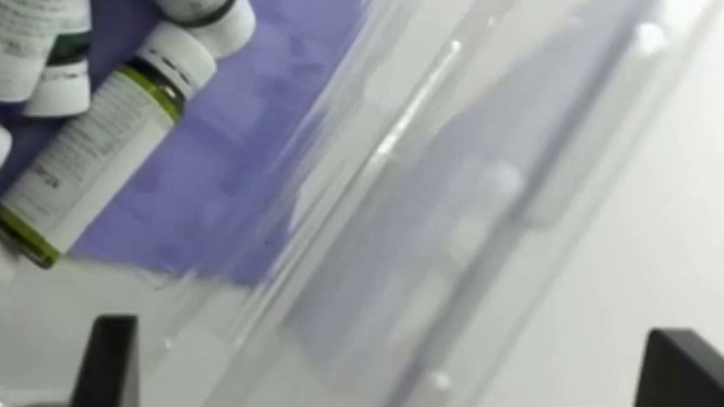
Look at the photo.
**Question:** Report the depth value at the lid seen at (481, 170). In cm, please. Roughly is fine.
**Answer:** 38 cm

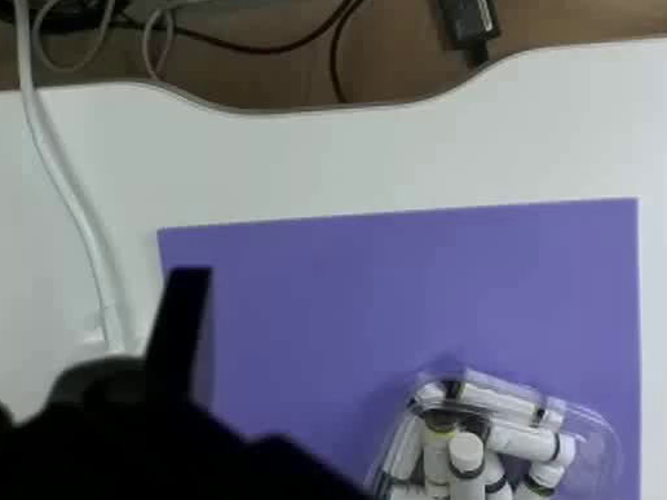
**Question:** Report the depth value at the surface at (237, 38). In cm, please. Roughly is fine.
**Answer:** 133 cm

